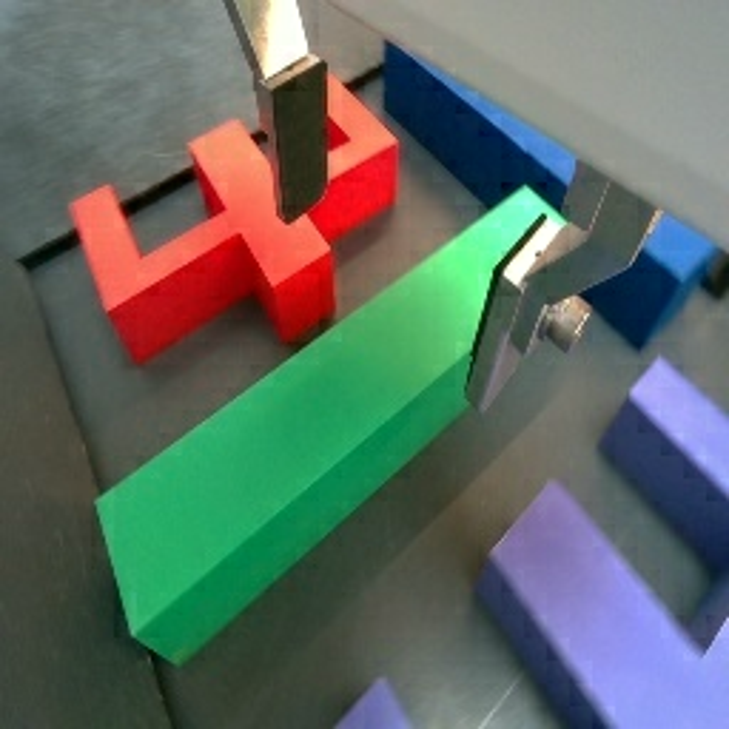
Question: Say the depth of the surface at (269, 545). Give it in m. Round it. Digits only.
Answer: 0.15

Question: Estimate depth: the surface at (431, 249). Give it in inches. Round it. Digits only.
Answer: 10

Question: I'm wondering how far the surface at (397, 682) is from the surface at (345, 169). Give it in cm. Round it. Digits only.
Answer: 17

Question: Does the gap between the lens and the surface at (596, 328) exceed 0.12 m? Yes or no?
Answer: yes

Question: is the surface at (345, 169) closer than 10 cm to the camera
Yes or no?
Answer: no

